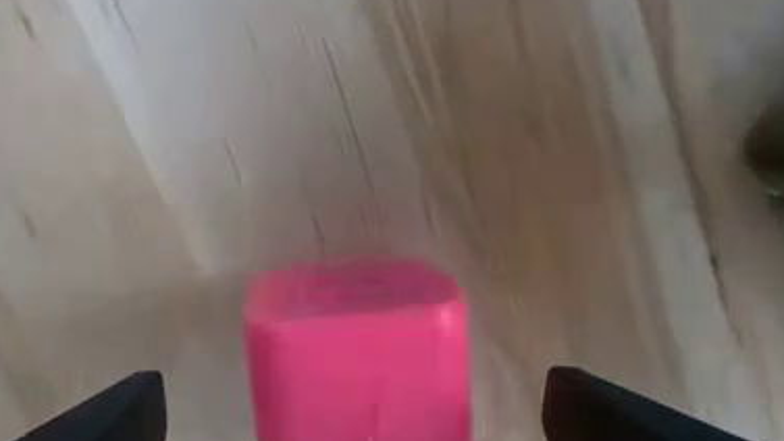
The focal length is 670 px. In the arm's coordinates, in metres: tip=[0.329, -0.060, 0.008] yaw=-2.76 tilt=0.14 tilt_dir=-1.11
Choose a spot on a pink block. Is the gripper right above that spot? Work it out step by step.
Pink block: pixel (358, 404)
Spot straight below the gripper: (370, 390)
Error right in the image ≈ -0.003 m
Error up in the image ≈ 0.003 m
Image right, in the arm's axes = (cos(yaw), sin(yaw)) = (cos(-2.76), sin(-2.76)) = (-0.928, -0.372)
Image up, in the arm's axes = (-sin(yaw), cos(yaw)) = (0.372, -0.928)
Move = error right · image right + error up · image up = -0.003 · (-0.928, -0.372) + 0.003 · (0.372, -0.928) = (0.004, -0.002) m
New position = tip + move = (0.329, -0.060) + (0.004, -0.002) = (0.333, -0.062) m
Length of the move = √(0.004² + (-0.002)²) = 0.004 m
Lined up (within 0.02 m)? 0.004 < 0.02, so yes
